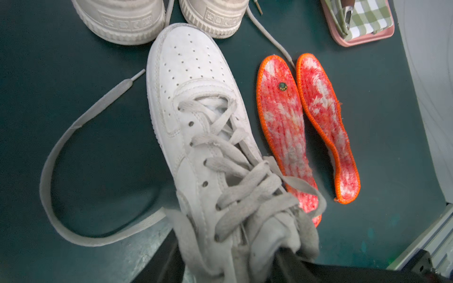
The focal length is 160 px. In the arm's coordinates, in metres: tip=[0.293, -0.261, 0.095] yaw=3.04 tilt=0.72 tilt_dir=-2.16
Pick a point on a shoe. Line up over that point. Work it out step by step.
Shoe: at (126, 22)
Going straight down, the gripper lands at: (224, 227)
Offset right in the picture ≈ -0.070 m
Offset up in the picture ≈ 0.147 m
Picture right, in the arm's axes = (cos(yaw), sin(yaw)) = (cos(3.04), sin(3.04)) = (-0.995, 0.101)
Picture up, in the arm's axes = (-sin(yaw), cos(yaw)) = (-0.101, -0.995)
Move = offset right * picture right + offset up * picture up = -0.070 * (-0.995, 0.101) + 0.147 * (-0.101, -0.995) = (0.055, -0.153) m
New position = tip + move = (0.293, -0.261) + (0.055, -0.153) = (0.348, -0.414) m
Distance to move = sqrt(0.055^2 + (-0.153)^2) = 0.163 m
Already lined up (within 0.02 m)? 0.163 >= 0.02, so no
